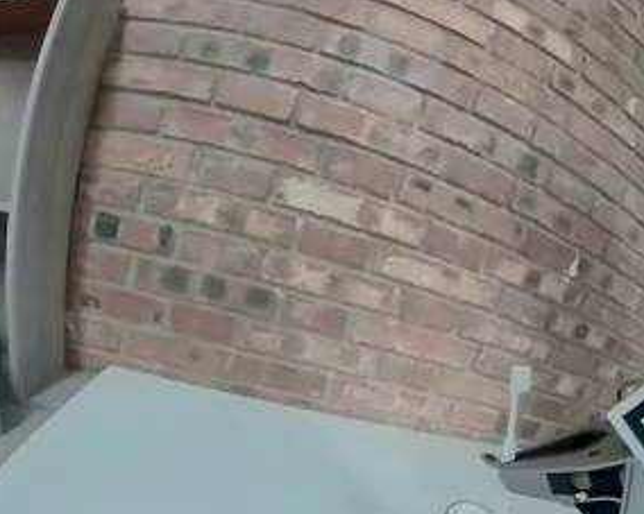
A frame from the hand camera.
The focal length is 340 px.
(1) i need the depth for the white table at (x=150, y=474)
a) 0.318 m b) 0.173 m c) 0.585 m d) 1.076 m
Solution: a
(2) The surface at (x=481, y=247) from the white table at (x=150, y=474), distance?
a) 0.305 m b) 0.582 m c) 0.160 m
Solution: b
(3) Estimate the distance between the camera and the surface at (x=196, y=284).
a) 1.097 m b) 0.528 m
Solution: b
